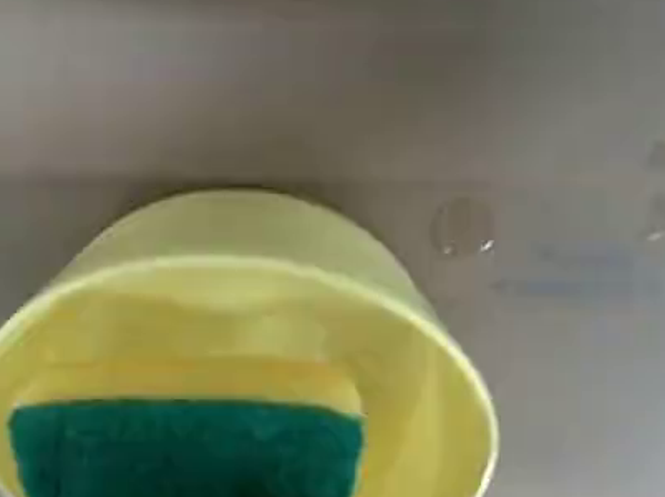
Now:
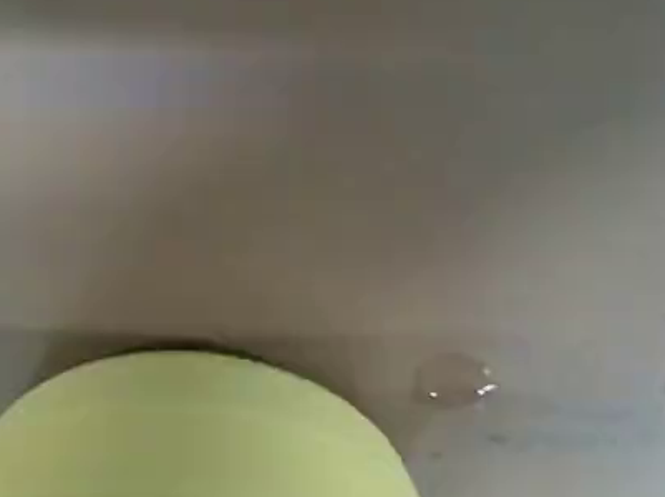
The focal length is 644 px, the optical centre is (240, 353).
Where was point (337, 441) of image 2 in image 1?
[367, 254]
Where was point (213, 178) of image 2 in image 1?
[271, 29]
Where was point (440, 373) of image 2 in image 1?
[451, 219]
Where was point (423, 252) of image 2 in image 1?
[439, 99]
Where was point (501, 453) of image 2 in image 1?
[503, 302]
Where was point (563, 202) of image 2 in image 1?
[553, 51]
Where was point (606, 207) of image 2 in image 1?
[588, 55]
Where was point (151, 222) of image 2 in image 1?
[219, 71]
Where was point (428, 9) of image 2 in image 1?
out of view
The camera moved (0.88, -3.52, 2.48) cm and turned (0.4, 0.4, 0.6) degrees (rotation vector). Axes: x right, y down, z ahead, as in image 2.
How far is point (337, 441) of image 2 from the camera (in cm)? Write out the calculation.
Match in image 1: (367, 254)
Lens distortion: small
Without the rotation = (367, 254) rotated by (-0.4, -0.4, -0.6) degrees = (361, 257)
Disparity in y = 257 − 441 = -184 px
Pixels from centre = 257 − 353 = -96 px
Depth = (focal length × move down − pixels from centre × move ahead) ÷ disparity = (644 × (-3.52) − (-96) × 2.48) ÷ (-184) = (-2266.88 − (-238.08)) ÷ (-184) = -2028.8 ÷ (-184) = 11.0 cm
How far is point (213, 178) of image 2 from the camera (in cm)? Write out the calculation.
Match in image 1: (271, 29)
Lens distortion: small
Without the rotation = (271, 29) rotated by (-0.4, -0.4, -0.6) degrees = (263, 34)
Disparity in y = 34 − 178 = -144 px
Pixels from centre = 34 − 353 = -319 px
Depth = (focal length × move down − pixels from centre × move ahead) ÷ disparity = (644 × (-3.52) − (-319) × 2.48) ÷ (-144) = (-2266.88 − (-791.12)) ÷ (-144) = -1475.76 ÷ (-144) = 10.2 cm
